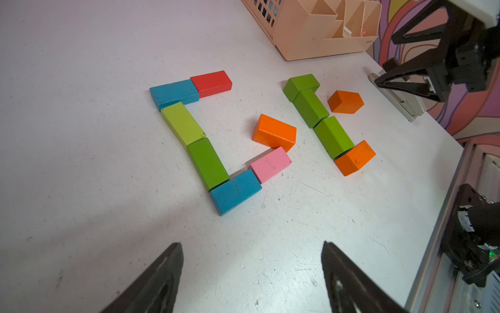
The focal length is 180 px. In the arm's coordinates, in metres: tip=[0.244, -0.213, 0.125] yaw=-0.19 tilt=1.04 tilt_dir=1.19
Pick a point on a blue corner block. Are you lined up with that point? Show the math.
Blue corner block: pixel (243, 186)
Where the gripper would land if lowered straight down: (219, 259)
Offset right in the image: about 0.022 m
Offset up in the image: about 0.073 m
Image right, in the arm's axes = (cos(yaw), sin(yaw)) = (cos(-0.19), sin(-0.19)) = (0.982, -0.189)
Image up, in the arm's axes = (-sin(yaw), cos(yaw)) = (0.189, 0.982)
Move = offset right * image right + offset up * image up = 0.022 * (0.982, -0.189) + 0.073 * (0.189, 0.982) = (0.035, 0.068) m
Target = tip + move = (0.244, -0.213) + (0.035, 0.068) = (0.279, -0.145) m
Length of the move = sqrt(0.035^2 + 0.068^2) = 0.076 m
Lined up (within 0.02 m)? 0.076 >= 0.02, so no
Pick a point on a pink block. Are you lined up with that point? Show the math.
Pink block: pixel (276, 161)
Where the gripper would land if lowered straight down: (219, 259)
Offset right in the image: about 0.069 m
Offset up in the image: about 0.113 m
Image right, in the arm's axes = (cos(yaw), sin(yaw)) = (cos(-0.19), sin(-0.19)) = (0.982, -0.189)
Image up, in the arm's axes = (-sin(yaw), cos(yaw)) = (0.189, 0.982)
Move = offset right * image right + offset up * image up = 0.069 * (0.982, -0.189) + 0.113 * (0.189, 0.982) = (0.089, 0.098) m
Target = tip + move = (0.244, -0.213) + (0.089, 0.098) = (0.333, -0.115) m
Length of the move = sqrt(0.089^2 + 0.098^2) = 0.132 m
Lined up (within 0.02 m)? 0.132 >= 0.02, so no
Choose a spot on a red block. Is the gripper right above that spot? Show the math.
Red block: pixel (214, 83)
Where the gripper would land if lowered straight down: (219, 259)
Offset right in the image: about -0.031 m
Offset up in the image: about 0.226 m
Image right, in the arm's axes = (cos(yaw), sin(yaw)) = (cos(-0.19), sin(-0.19)) = (0.982, -0.189)
Image up, in the arm's axes = (-sin(yaw), cos(yaw)) = (0.189, 0.982)
Move = offset right * image right + offset up * image up = -0.031 * (0.982, -0.189) + 0.226 * (0.189, 0.982) = (0.012, 0.228) m
Target = tip + move = (0.244, -0.213) + (0.012, 0.228) = (0.256, 0.015) m
Length of the move = sqrt(0.012^2 + 0.228^2) = 0.228 m
Lined up (within 0.02 m)? 0.228 >= 0.02, so no
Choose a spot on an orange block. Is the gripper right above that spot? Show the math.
Orange block: pixel (275, 134)
Where the gripper would land if lowered straight down: (219, 259)
Offset right in the image: about 0.062 m
Offset up in the image: about 0.145 m
Image right, in the arm's axes = (cos(yaw), sin(yaw)) = (cos(-0.19), sin(-0.19)) = (0.982, -0.189)
Image up, in the arm's axes = (-sin(yaw), cos(yaw)) = (0.189, 0.982)
Move = offset right * image right + offset up * image up = 0.062 * (0.982, -0.189) + 0.145 * (0.189, 0.982) = (0.088, 0.131) m
Target = tip + move = (0.244, -0.213) + (0.088, 0.131) = (0.332, -0.082) m
Length of the move = sqrt(0.088^2 + 0.131^2) = 0.158 m
Lined up (within 0.02 m)? 0.158 >= 0.02, so no
